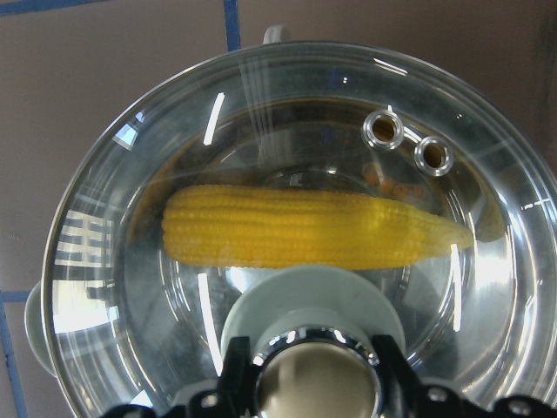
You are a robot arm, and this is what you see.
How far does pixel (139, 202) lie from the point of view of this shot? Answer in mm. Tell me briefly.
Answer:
From where the picture was taken, pixel (139, 202) is about 210 mm away.
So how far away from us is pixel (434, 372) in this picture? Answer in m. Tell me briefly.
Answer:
From the lens, pixel (434, 372) is about 0.241 m away.
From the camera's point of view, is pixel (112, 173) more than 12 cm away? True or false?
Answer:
true
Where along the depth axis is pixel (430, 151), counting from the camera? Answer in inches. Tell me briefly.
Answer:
Pixel (430, 151) lies at roughly 7.9 in from the camera.
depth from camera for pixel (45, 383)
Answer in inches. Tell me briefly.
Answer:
In this image, the depth of pixel (45, 383) is roughly 14.6 in.
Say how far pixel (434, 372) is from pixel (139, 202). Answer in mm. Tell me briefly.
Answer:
The distance of pixel (434, 372) from pixel (139, 202) is about 197 mm.
